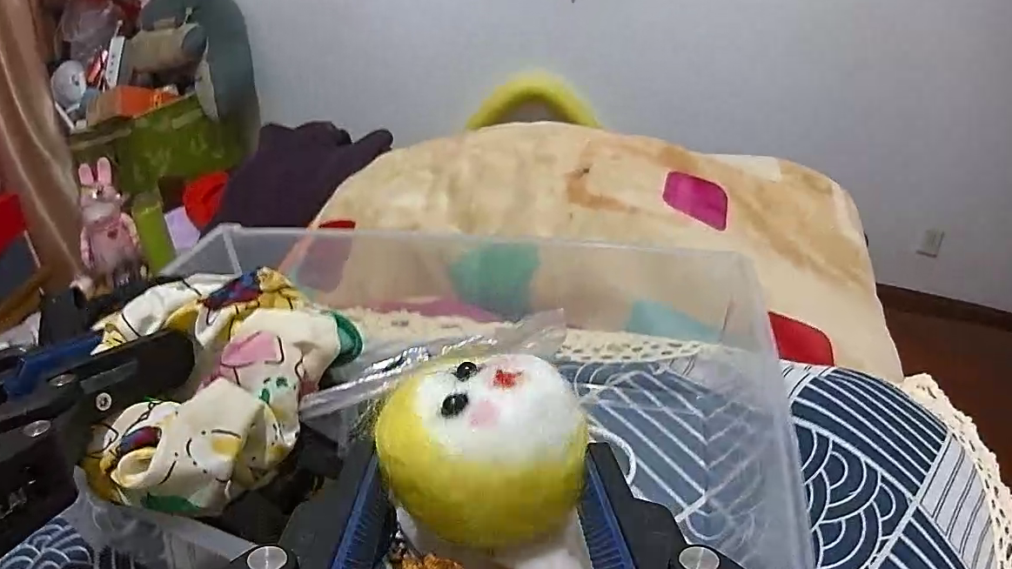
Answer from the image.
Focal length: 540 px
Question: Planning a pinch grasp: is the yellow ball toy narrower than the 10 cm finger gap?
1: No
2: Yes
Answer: 2

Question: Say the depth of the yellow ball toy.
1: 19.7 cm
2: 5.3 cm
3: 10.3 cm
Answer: 3

